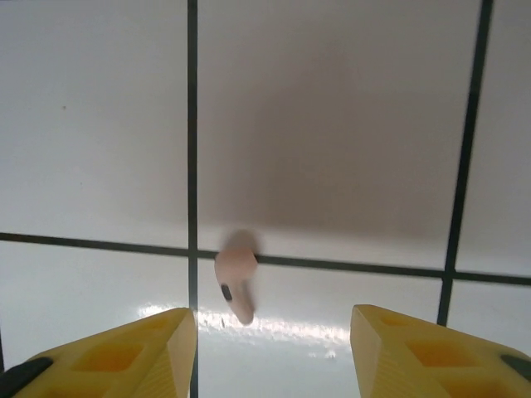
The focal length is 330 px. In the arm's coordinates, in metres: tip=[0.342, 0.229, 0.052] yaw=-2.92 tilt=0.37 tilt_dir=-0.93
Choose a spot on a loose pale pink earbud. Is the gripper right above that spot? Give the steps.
Loose pale pink earbud: pixel (236, 276)
Going straight down, the gripper lands at: (286, 276)
Error right in the picture ≈ -0.018 m
Error up in the picture ≈ 0.002 m
Picture right, in the arm's axes = (cos(yaw), sin(yaw)) = (cos(-2.92), sin(-2.92)) = (-0.976, -0.220)
Picture up, in the arm's axes = (-sin(yaw), cos(yaw)) = (0.220, -0.976)
Move = error right × picture right + error up × picture up = -0.018 × (-0.976, -0.220) + 0.002 × (0.220, -0.976) = (0.018, 0.002) m
New position = tip + move = (0.342, 0.229) + (0.018, 0.002) = (0.360, 0.231) m
Distance to move = √(0.018² + 0.002²) = 0.018 m
Lined up (within 0.02 m)? 0.018 < 0.02, so yes
